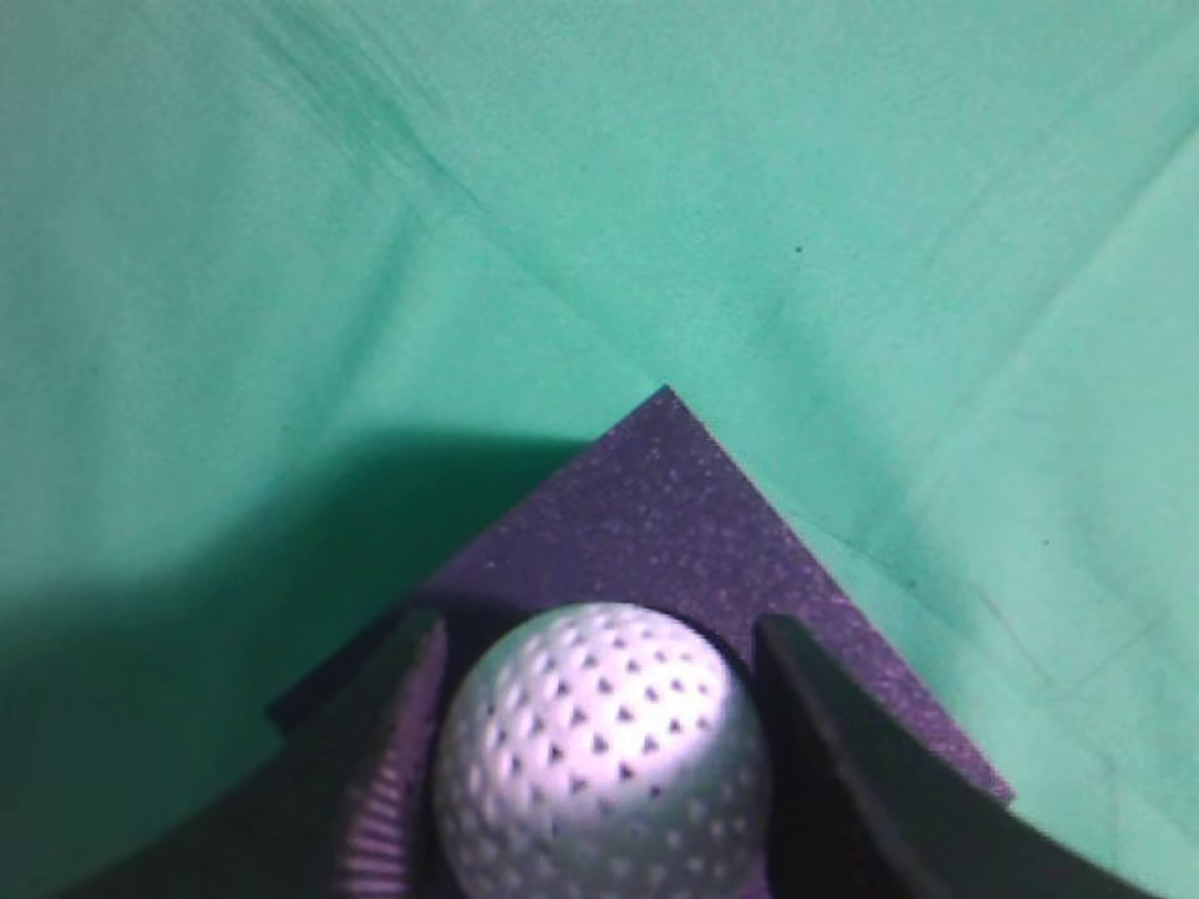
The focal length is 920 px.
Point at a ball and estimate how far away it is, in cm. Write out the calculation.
Pixel: (604, 750)
Edges: (437, 750), (763, 750)
Size in pixels = 763 - 437 = 326 px
True size ≈ 3.7 cm
Distance from the camera = focal length × true size / size in pixels = 920 × 3.7 / 326 = 10.4 cm
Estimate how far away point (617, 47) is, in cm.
25.8
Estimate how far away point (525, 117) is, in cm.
25.6
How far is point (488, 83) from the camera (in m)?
0.26
